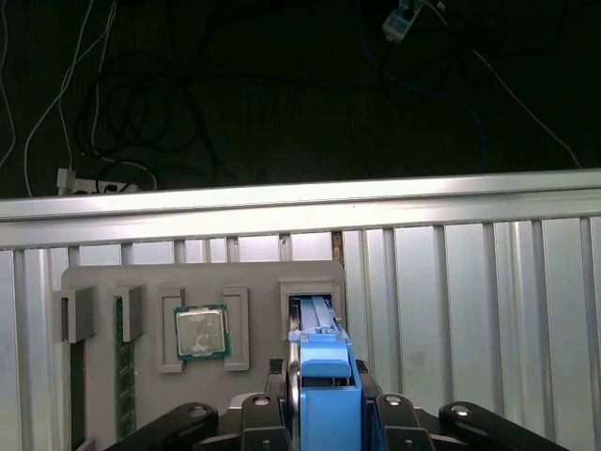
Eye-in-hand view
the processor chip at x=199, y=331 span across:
3.6 cm
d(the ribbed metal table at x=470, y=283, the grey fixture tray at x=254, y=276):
16.7 cm
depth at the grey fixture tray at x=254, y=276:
27.3 cm
